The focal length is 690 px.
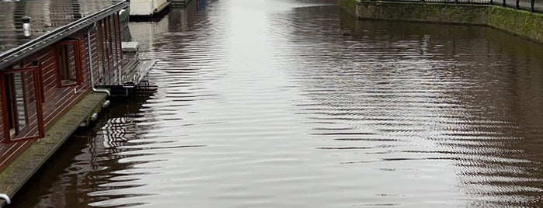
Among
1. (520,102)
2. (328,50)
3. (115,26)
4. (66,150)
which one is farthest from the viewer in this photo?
(328,50)

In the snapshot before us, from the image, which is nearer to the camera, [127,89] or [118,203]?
[118,203]

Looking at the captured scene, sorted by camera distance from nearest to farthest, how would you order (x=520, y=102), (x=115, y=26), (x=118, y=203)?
(x=118, y=203) → (x=520, y=102) → (x=115, y=26)

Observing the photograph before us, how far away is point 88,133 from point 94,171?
2.79 metres

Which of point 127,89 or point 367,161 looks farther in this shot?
point 127,89

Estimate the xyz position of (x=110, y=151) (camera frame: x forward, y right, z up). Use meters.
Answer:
(13.84, -3.21, -0.95)

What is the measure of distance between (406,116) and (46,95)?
26.2 feet

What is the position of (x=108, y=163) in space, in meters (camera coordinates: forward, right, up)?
(13.09, -3.08, -1.12)

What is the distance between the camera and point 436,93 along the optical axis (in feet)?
61.5

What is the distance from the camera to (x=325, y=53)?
26766 mm

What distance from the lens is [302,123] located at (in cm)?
1556

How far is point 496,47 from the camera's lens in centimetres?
2766

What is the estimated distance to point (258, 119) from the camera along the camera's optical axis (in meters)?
15.9

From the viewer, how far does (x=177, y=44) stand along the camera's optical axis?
30.1 m

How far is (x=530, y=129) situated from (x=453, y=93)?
396cm

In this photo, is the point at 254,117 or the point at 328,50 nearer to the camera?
the point at 254,117

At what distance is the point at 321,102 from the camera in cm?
1769

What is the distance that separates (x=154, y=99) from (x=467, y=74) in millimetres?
9861

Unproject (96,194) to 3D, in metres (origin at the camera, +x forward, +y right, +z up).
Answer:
(11.41, -2.87, -1.49)

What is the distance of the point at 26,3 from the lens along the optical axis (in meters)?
21.8

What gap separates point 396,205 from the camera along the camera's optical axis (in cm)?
1065

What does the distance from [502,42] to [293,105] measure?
15.2 metres

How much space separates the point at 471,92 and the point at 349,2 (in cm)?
2871
